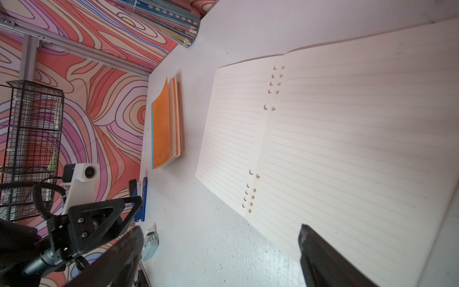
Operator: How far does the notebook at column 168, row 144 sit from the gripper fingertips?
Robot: Approx. 14.1 inches
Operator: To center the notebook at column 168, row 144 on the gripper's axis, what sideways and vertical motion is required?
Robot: 5.8 inches left, then 4.0 inches down
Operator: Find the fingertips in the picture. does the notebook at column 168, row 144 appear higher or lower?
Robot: Higher
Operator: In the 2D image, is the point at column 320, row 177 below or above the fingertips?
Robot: Above
